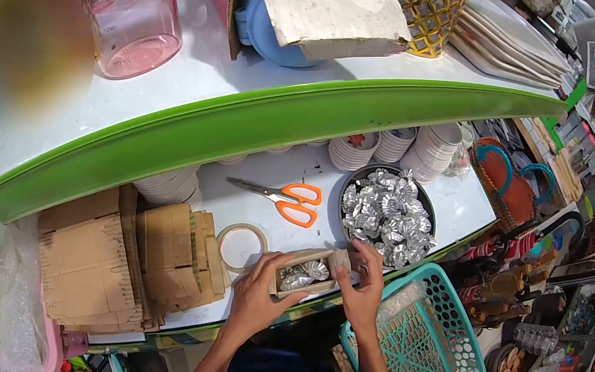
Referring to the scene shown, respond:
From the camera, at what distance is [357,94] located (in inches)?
5.64

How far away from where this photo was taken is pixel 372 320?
1.163 ft

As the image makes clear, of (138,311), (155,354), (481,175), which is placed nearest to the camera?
(138,311)

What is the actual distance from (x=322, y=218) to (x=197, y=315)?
289 mm

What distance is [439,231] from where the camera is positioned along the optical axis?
0.513 m

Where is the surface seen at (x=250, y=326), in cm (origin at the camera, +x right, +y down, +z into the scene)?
(-6.6, 20.6, 33.4)

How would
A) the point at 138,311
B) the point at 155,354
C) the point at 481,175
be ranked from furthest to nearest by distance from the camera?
the point at 155,354 > the point at 481,175 > the point at 138,311

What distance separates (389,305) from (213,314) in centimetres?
43.0

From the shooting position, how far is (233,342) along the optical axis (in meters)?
0.323

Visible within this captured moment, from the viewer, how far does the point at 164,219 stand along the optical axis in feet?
1.111

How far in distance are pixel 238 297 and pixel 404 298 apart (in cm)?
44.7

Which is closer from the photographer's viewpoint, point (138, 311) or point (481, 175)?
point (138, 311)

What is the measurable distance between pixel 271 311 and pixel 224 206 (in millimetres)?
214

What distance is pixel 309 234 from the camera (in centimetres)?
47.0

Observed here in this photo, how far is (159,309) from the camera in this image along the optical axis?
0.330 m

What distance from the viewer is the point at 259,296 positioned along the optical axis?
0.348 m

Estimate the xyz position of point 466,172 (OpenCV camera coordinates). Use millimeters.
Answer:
(450, -42, 576)

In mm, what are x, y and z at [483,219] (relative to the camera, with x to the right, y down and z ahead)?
(506, 82, 559)

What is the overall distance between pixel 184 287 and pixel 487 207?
74.1cm

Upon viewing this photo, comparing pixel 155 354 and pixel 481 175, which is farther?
pixel 155 354

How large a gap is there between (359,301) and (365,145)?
0.286 metres

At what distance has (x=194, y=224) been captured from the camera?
365 mm
